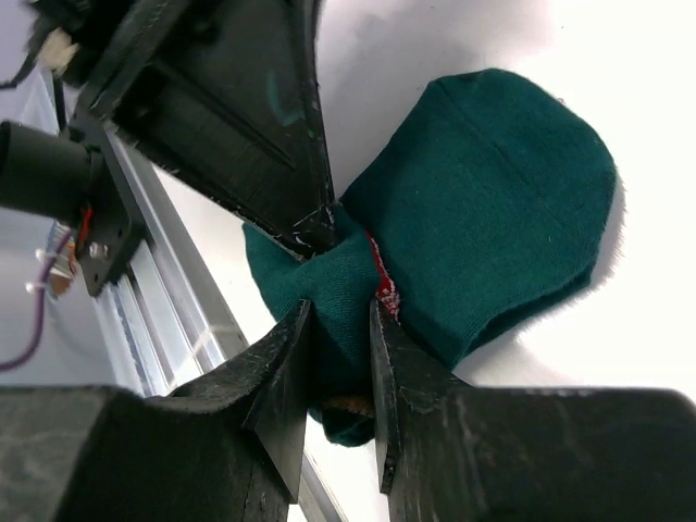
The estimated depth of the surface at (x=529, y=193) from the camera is 0.128 m.
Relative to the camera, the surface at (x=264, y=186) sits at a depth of 0.136 m.
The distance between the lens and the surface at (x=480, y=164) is 0.140 m.
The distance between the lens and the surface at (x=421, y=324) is 0.141 m.
